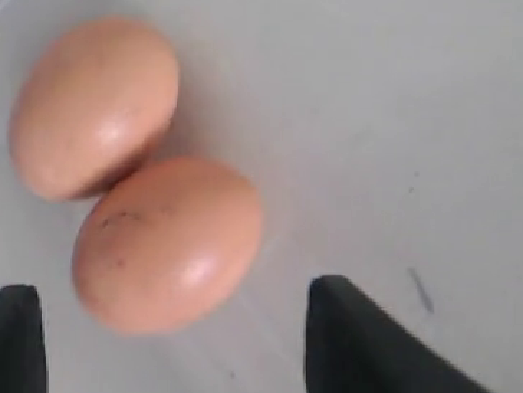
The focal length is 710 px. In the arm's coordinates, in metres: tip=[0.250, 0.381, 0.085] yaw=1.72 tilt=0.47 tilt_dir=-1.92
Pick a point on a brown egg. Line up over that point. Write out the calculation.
Brown egg: pixel (168, 244)
Where the gripper would land: (300, 212)
Error right in the picture: about -0.021 m
Error up in the picture: about 0.000 m
Picture right, in the arm's axes = (cos(yaw), sin(yaw)) = (cos(1.72), sin(1.72)) = (-0.149, 0.989)
Picture up, in the arm's axes = (-sin(yaw), cos(yaw)) = (-0.989, -0.149)
Move = error right * picture right + error up * picture up = -0.021 * (-0.149, 0.989) + 0.000 * (-0.989, -0.149) = (0.003, -0.021) m
Target = tip + move = (0.250, 0.381) + (0.003, -0.021) = (0.253, 0.360) m
Length of the move = sqrt(0.003^2 + (-0.021)^2) = 0.021 m
Already lined up (within 0.02 m)? 0.021 >= 0.02, so no
